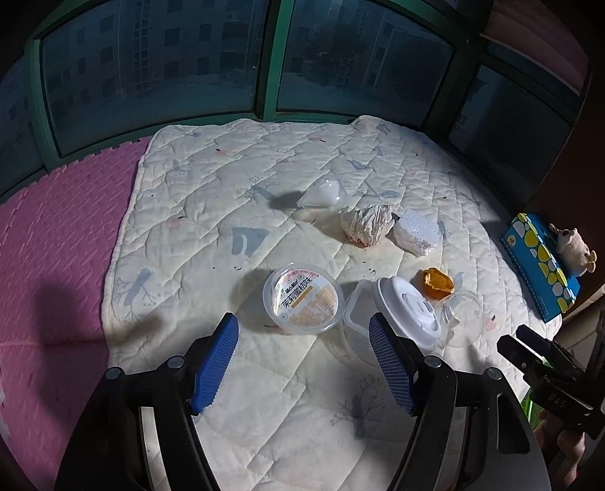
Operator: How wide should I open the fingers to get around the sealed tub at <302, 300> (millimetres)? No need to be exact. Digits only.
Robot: 71
